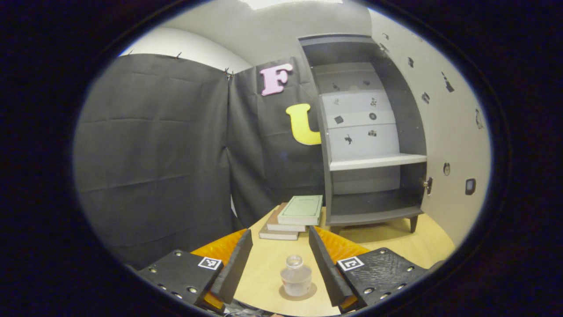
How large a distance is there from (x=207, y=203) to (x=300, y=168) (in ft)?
2.300

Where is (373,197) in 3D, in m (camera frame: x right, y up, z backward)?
(0.424, -0.193, -0.521)

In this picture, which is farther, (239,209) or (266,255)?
(239,209)

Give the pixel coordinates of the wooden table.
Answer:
(391, 240)

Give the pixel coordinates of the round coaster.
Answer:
(310, 293)

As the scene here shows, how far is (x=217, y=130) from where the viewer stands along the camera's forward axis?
39.92 inches

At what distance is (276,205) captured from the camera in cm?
103.0

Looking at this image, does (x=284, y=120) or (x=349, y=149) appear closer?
(x=349, y=149)

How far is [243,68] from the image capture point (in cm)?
197.3

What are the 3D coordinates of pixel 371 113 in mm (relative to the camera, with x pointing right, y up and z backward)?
(469, 269, -578)

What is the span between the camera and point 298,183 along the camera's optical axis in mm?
920

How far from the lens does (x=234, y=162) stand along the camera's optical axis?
42.07 inches

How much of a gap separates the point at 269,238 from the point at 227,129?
3.147 feet

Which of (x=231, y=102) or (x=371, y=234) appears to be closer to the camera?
(x=371, y=234)

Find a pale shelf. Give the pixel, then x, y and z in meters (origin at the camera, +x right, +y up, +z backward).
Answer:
(377,161), at (0.302, -0.007, -0.364)

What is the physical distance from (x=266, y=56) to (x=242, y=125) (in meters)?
2.231

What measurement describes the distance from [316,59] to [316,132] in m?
0.514

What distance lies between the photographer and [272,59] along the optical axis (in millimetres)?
2158

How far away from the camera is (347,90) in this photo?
0.618m

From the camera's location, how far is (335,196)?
633 mm
